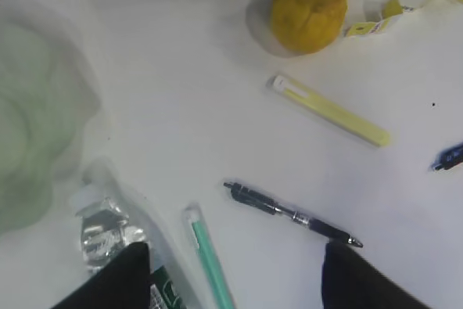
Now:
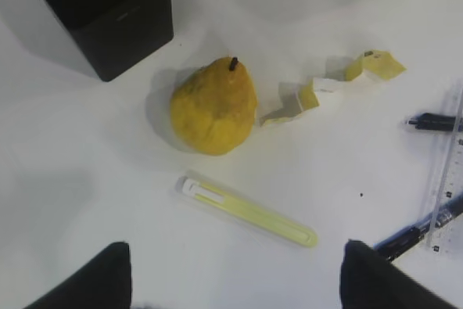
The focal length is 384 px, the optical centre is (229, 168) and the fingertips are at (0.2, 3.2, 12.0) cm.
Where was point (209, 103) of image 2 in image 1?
out of view
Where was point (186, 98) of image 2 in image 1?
out of view
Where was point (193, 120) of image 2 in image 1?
[292, 12]
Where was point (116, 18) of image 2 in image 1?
out of view
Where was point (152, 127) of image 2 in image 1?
[251, 33]
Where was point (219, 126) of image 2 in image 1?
[314, 19]
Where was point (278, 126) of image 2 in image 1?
[360, 38]
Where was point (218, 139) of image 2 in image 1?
[312, 32]
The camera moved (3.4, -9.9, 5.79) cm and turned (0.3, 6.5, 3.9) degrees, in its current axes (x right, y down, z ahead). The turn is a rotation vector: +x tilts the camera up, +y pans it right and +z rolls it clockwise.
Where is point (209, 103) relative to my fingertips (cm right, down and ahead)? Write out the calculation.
Same point in image 1: out of view, so can't triangulate
Depth ≈ 27.3 cm
Right of the camera = (x - centre x) · depth / focal length = (209 - 229) · 27.3 / 384 = -1.4 cm
Down from the camera = (y - centre y) · depth / focal length = (103 - 168) · 27.3 / 384 = -4.6 cm
Offset = (right, down, depth) - fingertips = (-1.4, -4.6, 27.3) - (0.2, 3.2, 12.0) = (-1.6, -7.8, 15.3) cm
If I closed now, would that point be between the fingertips? no
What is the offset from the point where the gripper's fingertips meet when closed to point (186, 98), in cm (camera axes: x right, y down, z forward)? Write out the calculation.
Same point in image 1: out of view, so can't triangulate
Depth ≈ 28.4 cm
Right of the camera = (x - centre x) · depth / focal length = (186 - 229) · 28.4 / 384 = -3.2 cm
Down from the camera = (y - centre y) · depth / focal length = (98 - 168) · 28.4 / 384 = -5.2 cm
Offset = (right, down, depth) - fingertips = (-3.2, -5.2, 28.4) - (0.2, 3.2, 12.0) = (-3.4, -8.4, 16.4) cm
If I closed now, would that point be between the fingertips? no
